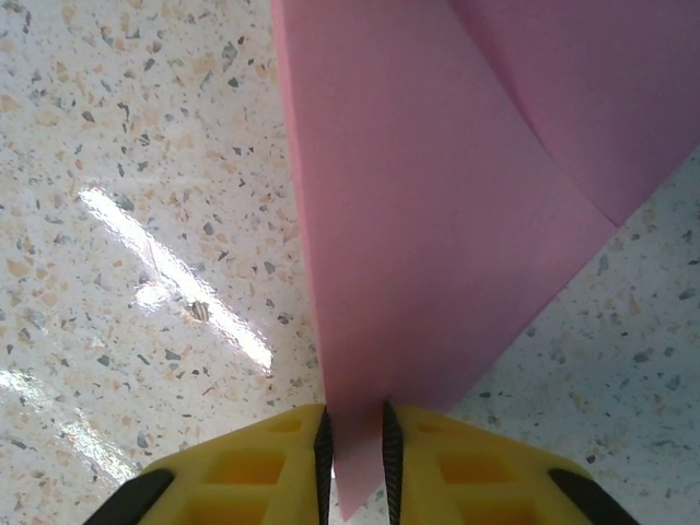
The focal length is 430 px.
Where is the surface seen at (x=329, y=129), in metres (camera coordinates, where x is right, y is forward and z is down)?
(-0.005, 0.089, -0.029)

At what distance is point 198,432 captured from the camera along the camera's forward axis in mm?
108

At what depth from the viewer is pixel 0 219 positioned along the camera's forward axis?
102mm

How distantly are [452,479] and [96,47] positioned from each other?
113 mm

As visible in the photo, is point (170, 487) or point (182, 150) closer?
point (170, 487)

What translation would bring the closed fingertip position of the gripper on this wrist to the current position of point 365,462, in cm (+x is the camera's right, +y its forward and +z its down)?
(0.2, 1.1, 1.3)

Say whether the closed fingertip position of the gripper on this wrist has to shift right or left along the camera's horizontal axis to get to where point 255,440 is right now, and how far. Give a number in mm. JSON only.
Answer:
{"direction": "left", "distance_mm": 18}

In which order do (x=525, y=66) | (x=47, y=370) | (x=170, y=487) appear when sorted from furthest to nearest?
1. (x=47, y=370)
2. (x=525, y=66)
3. (x=170, y=487)

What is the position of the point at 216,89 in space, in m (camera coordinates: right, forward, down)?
(-0.030, 0.093, -0.039)

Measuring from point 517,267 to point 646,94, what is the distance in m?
0.043

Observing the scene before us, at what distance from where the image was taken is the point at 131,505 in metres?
0.055

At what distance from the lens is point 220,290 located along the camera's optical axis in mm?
101

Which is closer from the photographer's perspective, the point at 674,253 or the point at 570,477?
the point at 570,477

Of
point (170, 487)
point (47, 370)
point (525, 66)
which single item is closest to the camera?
point (170, 487)

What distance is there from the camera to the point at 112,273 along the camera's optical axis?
102 mm

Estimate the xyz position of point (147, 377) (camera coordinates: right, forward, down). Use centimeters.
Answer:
(-5.1, 10.6, 2.8)

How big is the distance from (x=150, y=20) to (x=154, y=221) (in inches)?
1.72

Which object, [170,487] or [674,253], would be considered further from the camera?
[674,253]

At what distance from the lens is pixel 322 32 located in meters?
0.085

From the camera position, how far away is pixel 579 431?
3.96 inches

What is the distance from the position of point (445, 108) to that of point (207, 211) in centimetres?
5.7

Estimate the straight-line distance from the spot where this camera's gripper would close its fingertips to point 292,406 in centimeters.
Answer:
2.0

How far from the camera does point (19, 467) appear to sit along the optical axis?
0.114 m

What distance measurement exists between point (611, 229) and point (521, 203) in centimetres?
2.1

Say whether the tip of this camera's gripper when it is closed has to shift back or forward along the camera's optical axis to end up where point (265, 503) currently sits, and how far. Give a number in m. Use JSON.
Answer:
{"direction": "back", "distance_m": 0.036}

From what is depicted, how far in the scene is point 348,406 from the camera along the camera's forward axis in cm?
10.1

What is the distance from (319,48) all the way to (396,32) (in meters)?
0.016
